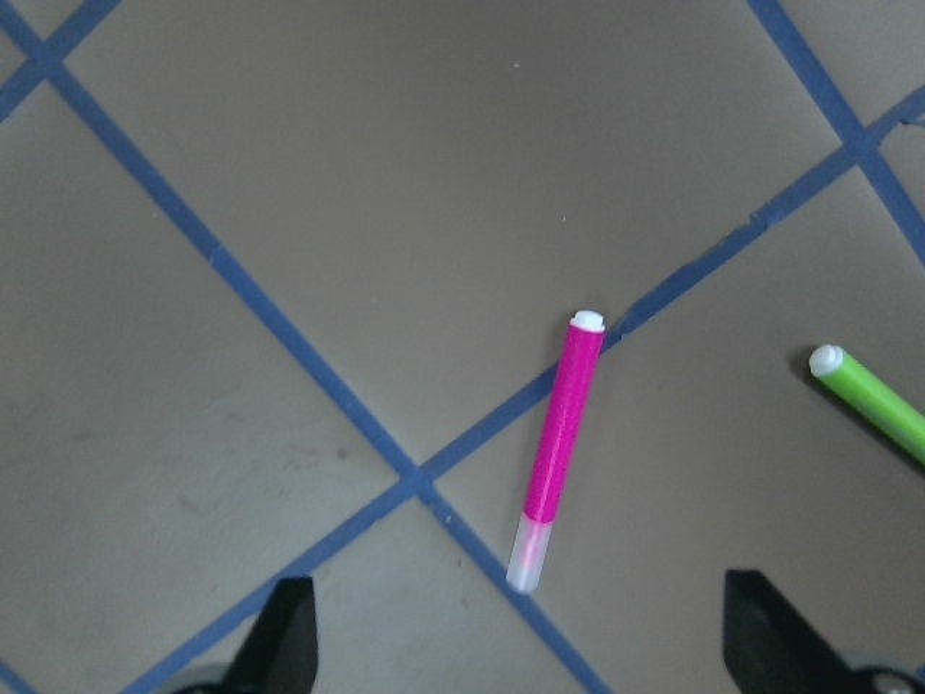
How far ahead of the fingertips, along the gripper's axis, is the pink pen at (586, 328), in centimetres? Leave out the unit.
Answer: 12.9
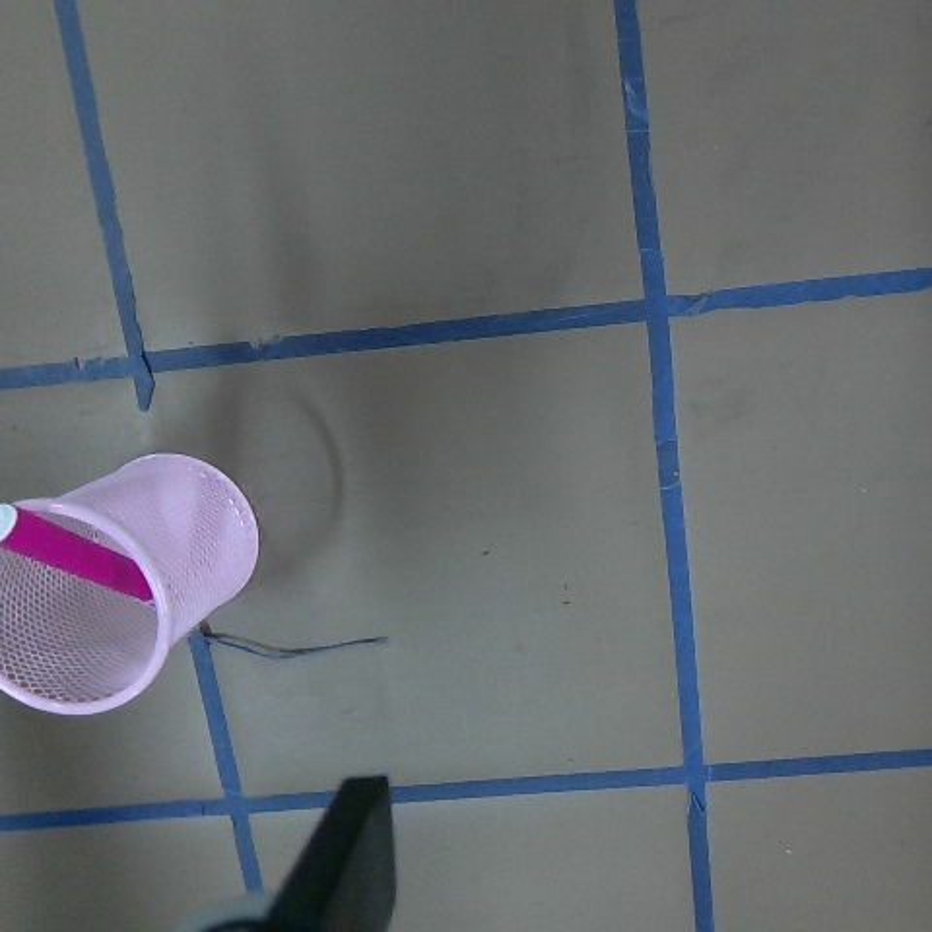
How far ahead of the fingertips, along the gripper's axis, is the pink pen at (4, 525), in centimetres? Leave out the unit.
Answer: 16.7
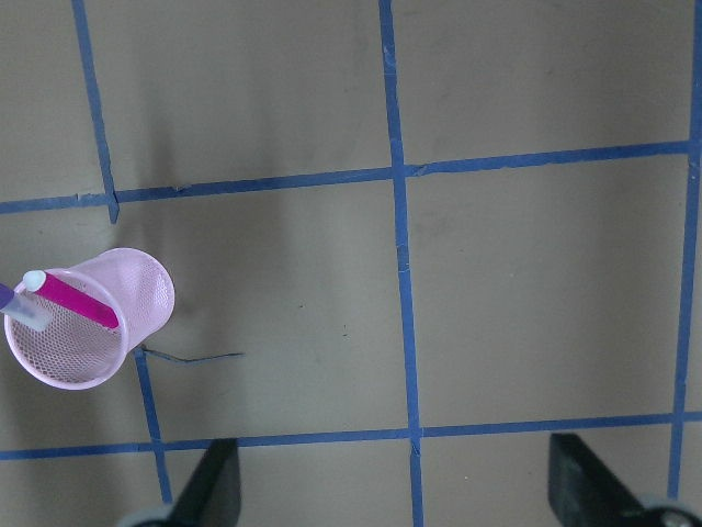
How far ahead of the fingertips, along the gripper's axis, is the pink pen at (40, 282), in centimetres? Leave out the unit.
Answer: 17.7
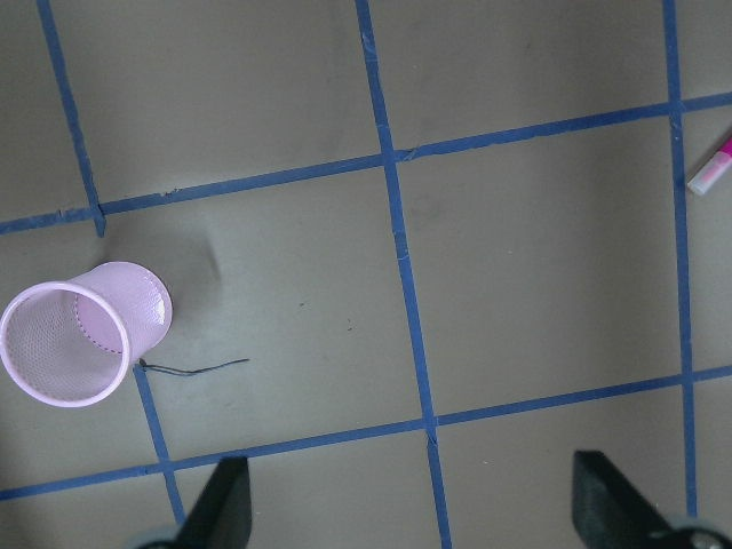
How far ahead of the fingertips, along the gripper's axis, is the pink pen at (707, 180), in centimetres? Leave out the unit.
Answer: 29.3
